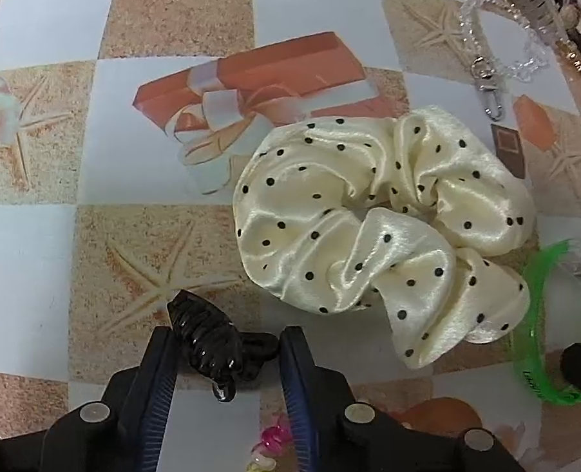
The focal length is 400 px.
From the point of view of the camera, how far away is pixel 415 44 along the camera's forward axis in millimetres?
172

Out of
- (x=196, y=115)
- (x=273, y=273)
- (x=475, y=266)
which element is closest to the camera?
(x=475, y=266)

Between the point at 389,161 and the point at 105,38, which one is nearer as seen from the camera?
the point at 389,161

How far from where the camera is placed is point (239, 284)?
13.4cm

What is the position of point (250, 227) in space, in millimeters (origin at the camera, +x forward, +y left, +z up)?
(126, 13, 3)

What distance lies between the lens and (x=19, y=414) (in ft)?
0.35

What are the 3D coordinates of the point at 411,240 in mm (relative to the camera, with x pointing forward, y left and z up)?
(105, -33, -1)

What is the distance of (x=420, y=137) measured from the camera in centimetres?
11.4

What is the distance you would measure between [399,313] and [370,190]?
1.68 inches

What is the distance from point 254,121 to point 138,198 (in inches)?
2.06

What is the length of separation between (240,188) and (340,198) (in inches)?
1.31

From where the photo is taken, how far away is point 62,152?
0.13 metres

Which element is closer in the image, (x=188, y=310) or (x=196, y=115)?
(x=188, y=310)

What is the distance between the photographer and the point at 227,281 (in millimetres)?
133

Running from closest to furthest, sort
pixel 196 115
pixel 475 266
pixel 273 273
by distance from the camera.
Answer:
pixel 475 266
pixel 273 273
pixel 196 115

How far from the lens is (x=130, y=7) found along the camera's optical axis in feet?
0.49

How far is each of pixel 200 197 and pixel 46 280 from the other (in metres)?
0.06

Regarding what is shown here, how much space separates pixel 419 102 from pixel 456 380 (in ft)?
0.39

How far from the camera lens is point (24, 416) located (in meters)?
0.11

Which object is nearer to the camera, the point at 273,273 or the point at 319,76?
the point at 273,273

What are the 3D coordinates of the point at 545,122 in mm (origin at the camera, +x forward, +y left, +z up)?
(181, -144, 61)

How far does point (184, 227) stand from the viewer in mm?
134

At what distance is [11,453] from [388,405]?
12.2 centimetres
